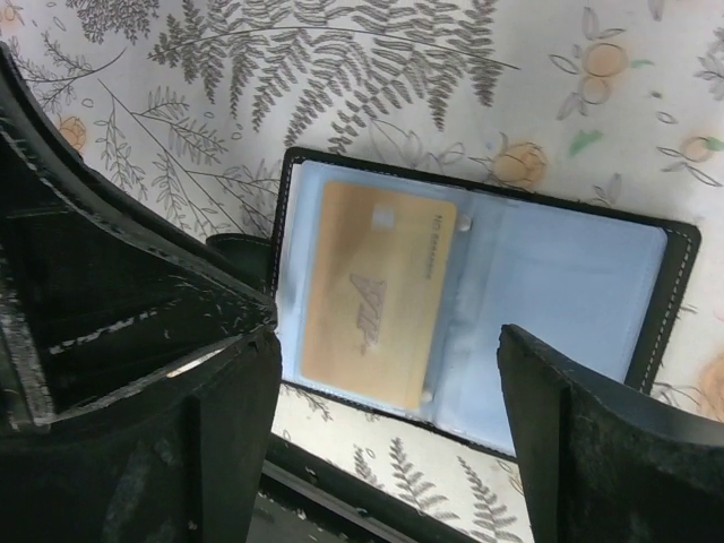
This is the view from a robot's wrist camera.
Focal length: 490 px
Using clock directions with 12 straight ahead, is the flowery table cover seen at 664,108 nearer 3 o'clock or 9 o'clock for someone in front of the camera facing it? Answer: 9 o'clock
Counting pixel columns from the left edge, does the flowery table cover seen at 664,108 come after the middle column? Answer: Yes
